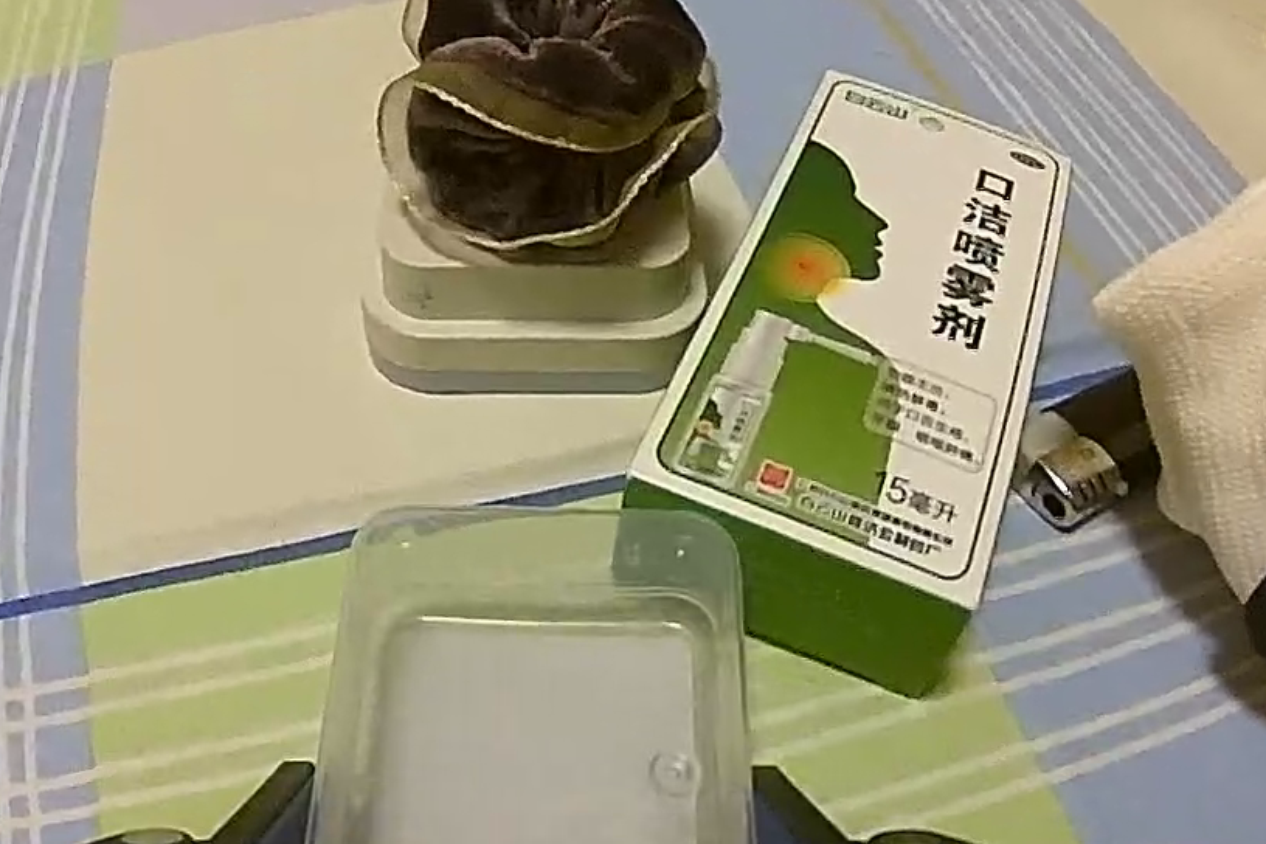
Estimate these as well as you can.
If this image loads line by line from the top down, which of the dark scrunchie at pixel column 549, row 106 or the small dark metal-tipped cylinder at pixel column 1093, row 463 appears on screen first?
the dark scrunchie

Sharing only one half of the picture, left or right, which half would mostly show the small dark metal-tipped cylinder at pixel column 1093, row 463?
right

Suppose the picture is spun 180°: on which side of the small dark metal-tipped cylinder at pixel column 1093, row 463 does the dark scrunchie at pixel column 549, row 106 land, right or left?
right

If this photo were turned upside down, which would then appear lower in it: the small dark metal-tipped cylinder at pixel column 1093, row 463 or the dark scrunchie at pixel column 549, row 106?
the dark scrunchie

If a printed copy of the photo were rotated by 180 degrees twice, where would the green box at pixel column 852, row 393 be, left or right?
right

